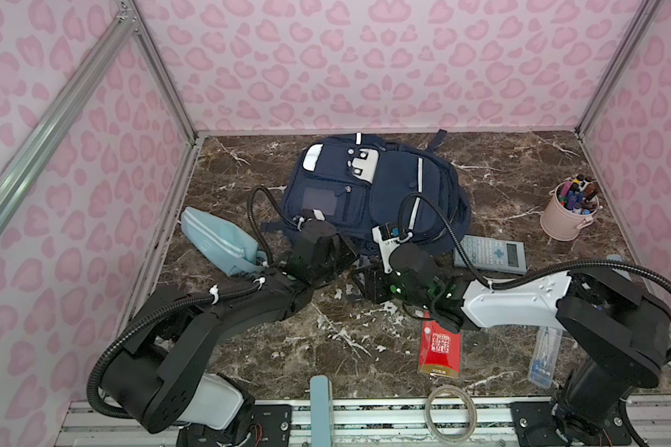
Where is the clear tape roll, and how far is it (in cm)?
(474, 413), 74.4 cm
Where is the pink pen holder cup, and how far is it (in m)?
(570, 207), 0.915 m
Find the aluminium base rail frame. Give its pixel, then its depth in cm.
(460, 429), 75.9 cm
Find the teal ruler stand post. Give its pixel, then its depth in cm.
(321, 388), 74.0 cm
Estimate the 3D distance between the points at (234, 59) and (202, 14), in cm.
13.5
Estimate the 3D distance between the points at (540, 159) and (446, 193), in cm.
35.0
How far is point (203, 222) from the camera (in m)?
0.967
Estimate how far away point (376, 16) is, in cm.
99.8
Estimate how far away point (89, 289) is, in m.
0.837
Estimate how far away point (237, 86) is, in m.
1.142
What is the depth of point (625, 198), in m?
1.097
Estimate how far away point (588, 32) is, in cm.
102.9
